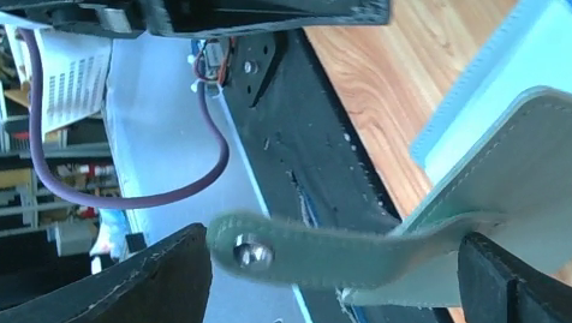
If I drew a straight line from pixel [58, 208] to pixel [84, 175], how long would it be? Use millimeters. Just the number.
646
Pixel [108, 67] farther than pixel [308, 221] by? Use millimeters. Just the number.
517
Give me the range from the camera to pixel [320, 82]. Use millimeters. Just the number.
319
Depth estimate for pixel [58, 208], please. Use millimeters. Just the number.
4989
Between pixel [108, 67] and pixel [528, 282], what's the distance? Use millimeters. Just the number.
843
Check whether pixel [528, 282] lies at a greater depth than pixel [84, 175]. (yes/no)
no
